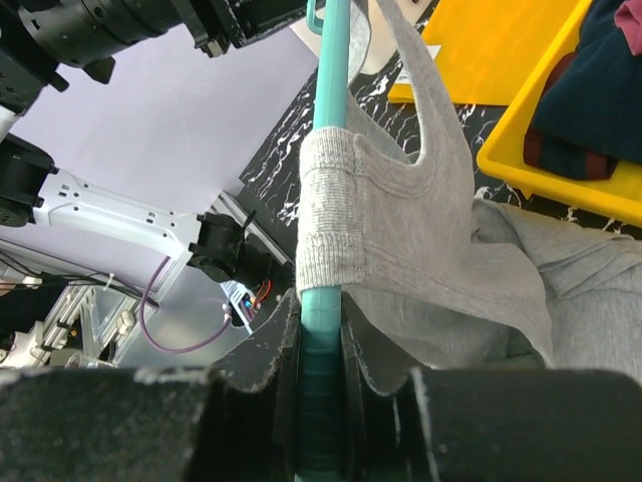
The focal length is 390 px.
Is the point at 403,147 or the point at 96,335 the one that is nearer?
the point at 403,147

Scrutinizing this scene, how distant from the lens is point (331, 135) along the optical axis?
12.4cm

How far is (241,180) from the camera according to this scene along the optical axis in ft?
2.829

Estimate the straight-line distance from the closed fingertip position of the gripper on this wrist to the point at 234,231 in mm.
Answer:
452

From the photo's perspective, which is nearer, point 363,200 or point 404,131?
point 363,200

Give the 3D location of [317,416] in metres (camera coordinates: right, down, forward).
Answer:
(-0.002, 0.044, 0.100)

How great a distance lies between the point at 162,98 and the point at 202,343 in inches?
18.39

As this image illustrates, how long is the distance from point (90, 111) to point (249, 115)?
0.298 metres

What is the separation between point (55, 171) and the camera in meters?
0.489

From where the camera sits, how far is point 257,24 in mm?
248

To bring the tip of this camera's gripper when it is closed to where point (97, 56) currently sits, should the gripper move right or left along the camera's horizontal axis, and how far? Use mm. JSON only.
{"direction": "left", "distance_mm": 159}

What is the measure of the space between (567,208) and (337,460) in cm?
39.5

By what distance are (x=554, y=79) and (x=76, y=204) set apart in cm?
56.8

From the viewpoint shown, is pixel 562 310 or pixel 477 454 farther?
pixel 562 310

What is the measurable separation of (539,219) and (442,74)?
29.2cm

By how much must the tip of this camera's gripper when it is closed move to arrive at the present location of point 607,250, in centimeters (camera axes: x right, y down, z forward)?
(25.3, -1.5, 19.6)

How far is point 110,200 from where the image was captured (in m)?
0.508

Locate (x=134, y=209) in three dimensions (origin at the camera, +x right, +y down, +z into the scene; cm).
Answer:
(-25.2, -4.8, 51.9)

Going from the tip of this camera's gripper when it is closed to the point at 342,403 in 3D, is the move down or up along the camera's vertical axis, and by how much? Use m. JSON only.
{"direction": "down", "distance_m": 0.022}

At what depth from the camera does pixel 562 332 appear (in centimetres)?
35.2

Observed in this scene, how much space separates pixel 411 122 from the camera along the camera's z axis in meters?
0.592

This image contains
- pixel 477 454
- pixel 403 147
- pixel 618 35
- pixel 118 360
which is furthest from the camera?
pixel 118 360

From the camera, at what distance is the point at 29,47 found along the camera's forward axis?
0.265 m

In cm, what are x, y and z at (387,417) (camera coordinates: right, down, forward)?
(0.7, 1.9, 4.3)

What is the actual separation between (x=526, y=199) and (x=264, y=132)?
60.5cm

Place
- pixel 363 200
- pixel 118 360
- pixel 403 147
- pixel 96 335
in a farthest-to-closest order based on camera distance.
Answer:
pixel 96 335 → pixel 118 360 → pixel 403 147 → pixel 363 200

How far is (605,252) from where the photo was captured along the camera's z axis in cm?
34.5
